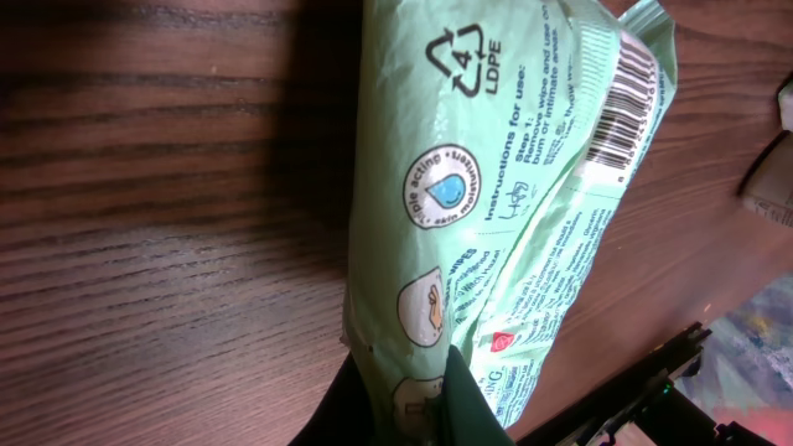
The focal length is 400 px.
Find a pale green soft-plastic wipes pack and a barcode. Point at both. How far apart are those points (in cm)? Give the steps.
Pale green soft-plastic wipes pack: pixel (518, 87), depth ≈ 5.7 cm
Barcode: pixel (623, 123), depth ≈ 7.4 cm
Difference across the image ≈ 2.4 cm
Depth difference = 7.4 - 5.7 = 1.7 cm
Straight-line distance = sqrt(difference across the image^2 + depth difference^2) = sqrt(2.4^2 + 1.7^2) = 2.9 cm
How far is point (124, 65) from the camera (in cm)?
6.1
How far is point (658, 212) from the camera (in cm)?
21.8
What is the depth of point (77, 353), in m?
0.086
